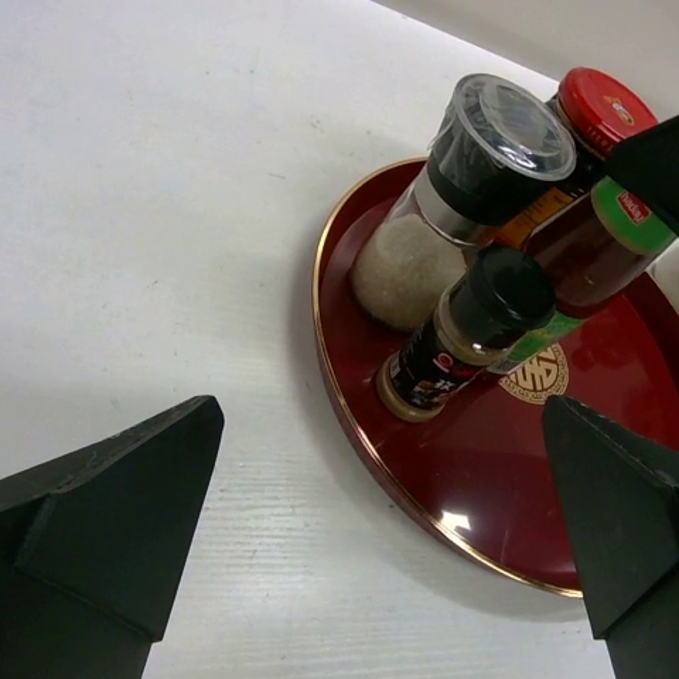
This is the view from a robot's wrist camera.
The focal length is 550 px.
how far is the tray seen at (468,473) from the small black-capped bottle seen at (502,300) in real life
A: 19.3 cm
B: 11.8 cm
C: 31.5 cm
B

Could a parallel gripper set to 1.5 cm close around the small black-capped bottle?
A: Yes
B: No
B

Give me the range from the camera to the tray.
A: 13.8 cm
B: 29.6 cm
B

